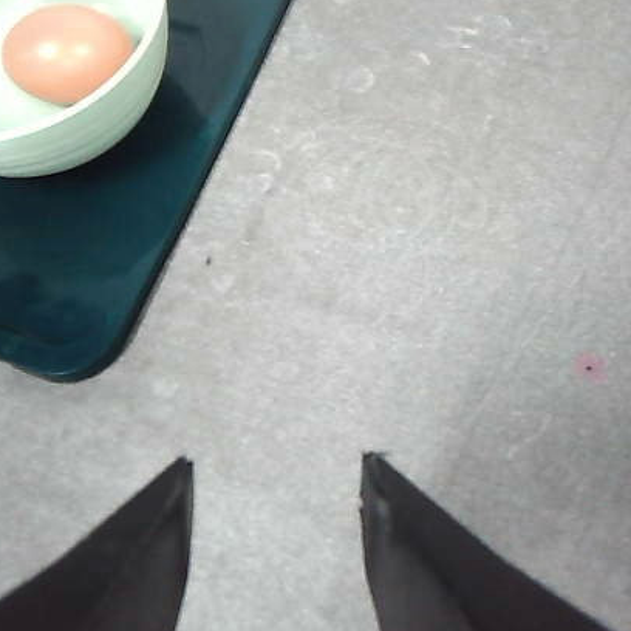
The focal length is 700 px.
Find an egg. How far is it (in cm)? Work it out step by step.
Position in the image: (64, 50)
Edge pixels: (24, 88), (100, 13)
Size in pixels = √((100 - 24)² + (88 - 13)²) = 107 px
Real size ≈ 4.8 cm
Depth = focal length × real size / size in pixels = 700 × 4.8 / 107 = 31.4 cm
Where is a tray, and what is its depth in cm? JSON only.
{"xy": [30, 272], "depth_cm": 30.7}
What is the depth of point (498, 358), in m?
0.271
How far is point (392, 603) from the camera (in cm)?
10.1
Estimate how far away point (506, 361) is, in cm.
27.0
